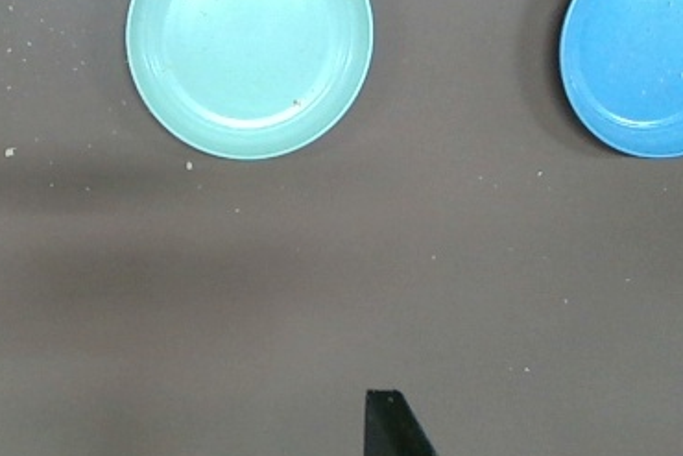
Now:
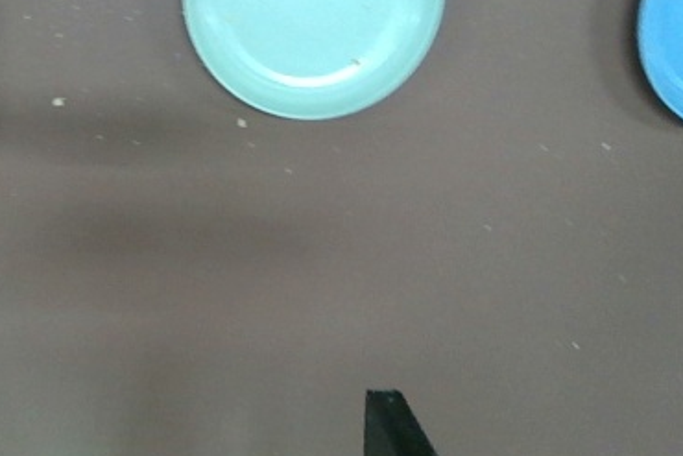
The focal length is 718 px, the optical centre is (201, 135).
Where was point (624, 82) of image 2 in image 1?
[552, 112]
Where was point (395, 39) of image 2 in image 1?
[332, 80]
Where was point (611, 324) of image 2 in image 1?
[560, 346]
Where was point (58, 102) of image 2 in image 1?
[9, 152]
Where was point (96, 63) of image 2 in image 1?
[46, 113]
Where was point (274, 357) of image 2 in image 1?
[233, 396]
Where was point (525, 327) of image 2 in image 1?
[476, 354]
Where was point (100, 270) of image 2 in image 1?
[57, 316]
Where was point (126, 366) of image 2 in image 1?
[86, 412]
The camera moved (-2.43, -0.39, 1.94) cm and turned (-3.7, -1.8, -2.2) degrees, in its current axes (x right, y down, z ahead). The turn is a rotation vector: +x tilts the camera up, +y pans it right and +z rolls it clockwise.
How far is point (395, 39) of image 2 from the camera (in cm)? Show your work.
Same point in image 1: (332, 80)
Lens distortion: small
Corrected for the turn = (332, 80) rotated by (3.7, 1.8, 2.2) degrees = (359, 38)
Shift in x = 359 - 395 = -36 px
Pixels from centre = 359 - 201 = 158 px
Depth = (focal length * move right - pixels from centre * move ahead) / shift = (718 * (-2.43) - 158 * 1.94) / (-36) = (-1744.74 - 306.52) / (-36) = -2051.26 / (-36) = 57.0 cm
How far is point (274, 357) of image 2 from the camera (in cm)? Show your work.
Same point in image 1: (233, 396)
Lens distortion: small
Corrected for the turn = (233, 396) rotated by (3.7, 1.8, 2.2) degrees = (246, 346)
Shift in x = 246 - 274 = -28 px
Pixels from centre = 246 - 201 = 45 px
Depth = (focal length * move right - pixels from centre * move ahead) / shift = (718 * (-2.43) - 45 * 1.94) / (-28) = (-1744.74 - 87.3) / (-28) = -1832.04 / (-28) = 65.4 cm
